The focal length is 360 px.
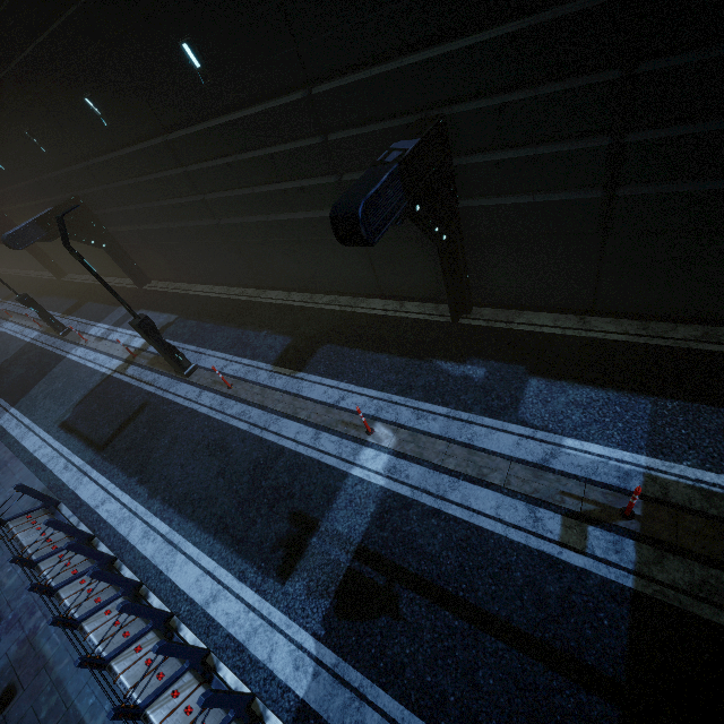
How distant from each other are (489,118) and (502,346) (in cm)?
490

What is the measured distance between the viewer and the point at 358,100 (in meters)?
7.64

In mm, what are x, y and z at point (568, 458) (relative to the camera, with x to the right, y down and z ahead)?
(3852, 1805, 6754)

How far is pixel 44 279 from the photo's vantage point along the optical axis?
90.8 ft

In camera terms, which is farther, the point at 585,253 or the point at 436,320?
the point at 436,320

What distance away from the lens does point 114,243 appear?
60.0 ft

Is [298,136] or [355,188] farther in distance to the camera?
[298,136]

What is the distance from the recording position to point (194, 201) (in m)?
12.9

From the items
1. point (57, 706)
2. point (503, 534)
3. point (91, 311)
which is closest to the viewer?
point (503, 534)

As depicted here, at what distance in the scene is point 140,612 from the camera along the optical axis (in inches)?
256

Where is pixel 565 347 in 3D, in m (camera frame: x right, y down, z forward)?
(4.73, -0.33, 8.44)

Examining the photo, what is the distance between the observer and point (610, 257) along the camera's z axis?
7746 mm

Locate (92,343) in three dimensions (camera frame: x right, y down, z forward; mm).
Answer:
(-12659, -876, 16984)

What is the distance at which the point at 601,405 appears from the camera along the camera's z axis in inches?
285

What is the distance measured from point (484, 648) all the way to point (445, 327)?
281 inches

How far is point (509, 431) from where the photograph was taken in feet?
24.6

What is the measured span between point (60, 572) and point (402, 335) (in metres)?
9.78

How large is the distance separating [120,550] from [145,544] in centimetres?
70

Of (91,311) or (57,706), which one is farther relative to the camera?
(91,311)

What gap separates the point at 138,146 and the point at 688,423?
1685 cm

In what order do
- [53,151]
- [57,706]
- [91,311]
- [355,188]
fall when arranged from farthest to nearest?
[91,311] > [53,151] > [57,706] > [355,188]

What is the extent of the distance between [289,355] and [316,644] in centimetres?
757

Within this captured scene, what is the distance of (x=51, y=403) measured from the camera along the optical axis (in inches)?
567
